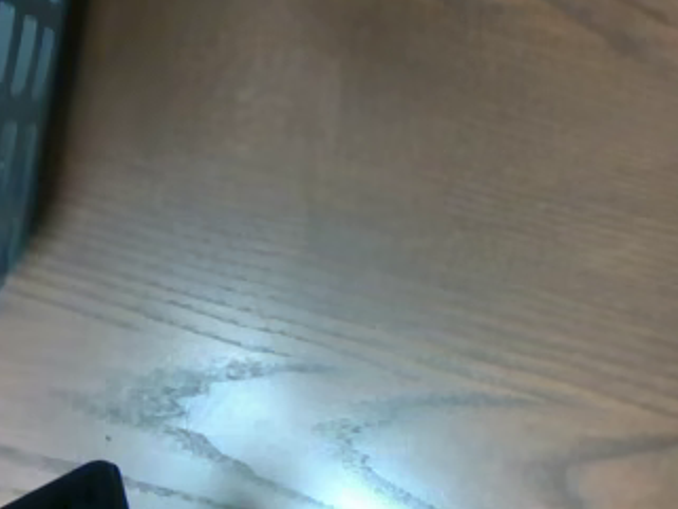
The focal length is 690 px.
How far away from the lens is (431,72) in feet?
1.057

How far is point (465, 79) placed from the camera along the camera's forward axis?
1.058 feet

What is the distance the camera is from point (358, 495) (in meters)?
0.345

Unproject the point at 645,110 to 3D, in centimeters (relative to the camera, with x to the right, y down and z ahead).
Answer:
(15.3, -7.2, 32.4)

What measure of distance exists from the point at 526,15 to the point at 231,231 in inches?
6.82

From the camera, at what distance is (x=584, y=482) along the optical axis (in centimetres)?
34.5

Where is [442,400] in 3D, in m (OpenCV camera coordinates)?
(0.052, 0.073, 0.340)

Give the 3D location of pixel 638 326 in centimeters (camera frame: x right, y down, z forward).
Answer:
(15.5, 3.7, 33.6)

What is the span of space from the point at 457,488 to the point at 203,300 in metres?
0.157

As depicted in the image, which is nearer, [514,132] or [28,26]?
[28,26]

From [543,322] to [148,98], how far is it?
0.214 metres

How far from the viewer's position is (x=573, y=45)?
0.320 metres

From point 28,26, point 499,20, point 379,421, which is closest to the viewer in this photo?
point 28,26

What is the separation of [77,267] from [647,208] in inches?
10.81

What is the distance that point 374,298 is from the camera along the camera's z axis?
13.17 inches

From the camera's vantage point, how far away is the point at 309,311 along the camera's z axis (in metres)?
0.335

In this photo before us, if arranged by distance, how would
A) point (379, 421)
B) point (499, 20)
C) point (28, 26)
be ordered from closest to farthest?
point (28, 26)
point (499, 20)
point (379, 421)

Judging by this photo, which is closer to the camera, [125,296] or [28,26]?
[28,26]

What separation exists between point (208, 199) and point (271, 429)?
4.50 inches

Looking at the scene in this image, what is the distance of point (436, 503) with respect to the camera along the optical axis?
34.6 centimetres

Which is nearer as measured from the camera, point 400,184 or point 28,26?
point 28,26

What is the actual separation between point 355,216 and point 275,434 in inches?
4.44

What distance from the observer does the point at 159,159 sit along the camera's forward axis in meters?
0.327
